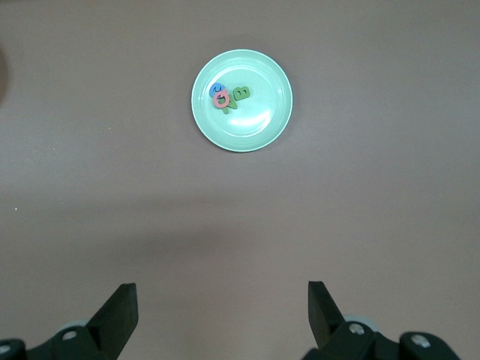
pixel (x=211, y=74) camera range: 57.4 cm
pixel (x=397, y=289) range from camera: 61.8 cm
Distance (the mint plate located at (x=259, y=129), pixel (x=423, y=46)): 37.3 cm
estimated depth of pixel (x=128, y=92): 58.9 cm
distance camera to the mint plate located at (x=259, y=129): 58.7 cm
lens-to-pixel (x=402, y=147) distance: 59.6 cm
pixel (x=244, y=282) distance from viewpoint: 61.7 cm
